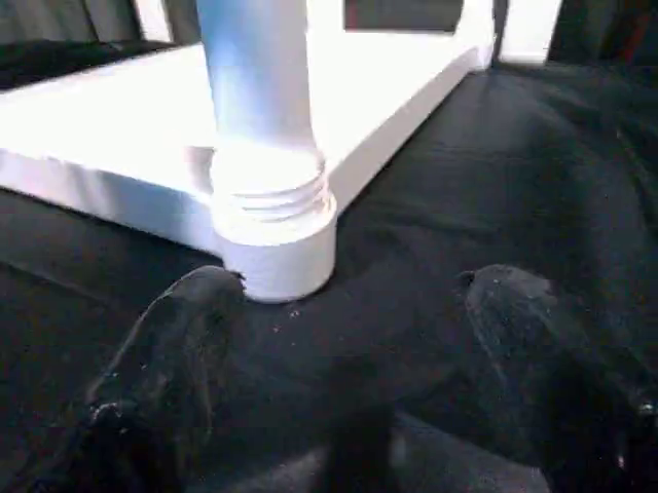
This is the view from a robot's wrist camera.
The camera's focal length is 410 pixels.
**Question:** Distance from camera to the rounded white corner socket located at column 276, row 241 minus distance to the surface at column 165, row 425: what is it? Tell me briefly.
**Answer:** Around 108mm, I think.

**Question:** How far does the surface at column 178, row 253 lie from the point of view of this shot? Tell me briefly.
**Answer:** Roughly 222mm from the viewpoint.

**Question:** Which is the far one, the surface at column 480, row 430 or the surface at column 251, row 271? Tell me briefly.
**Answer:** Looks like the surface at column 251, row 271.

**Question:** Which one is less deep in the scene, the surface at column 165, row 459 or the surface at column 356, row 26? Answer in a sentence.
**Answer:** That would be the surface at column 165, row 459.

**Question:** What's the 3D distance the rounded white corner socket located at column 276, row 241 to the surface at column 251, row 271? Tell me briefly.
**Answer:** roughly 20mm

**Question:** What depth would a depth sensor at the camera report for the surface at column 184, row 390? Answer in a sentence.
**Answer:** That's 70mm.

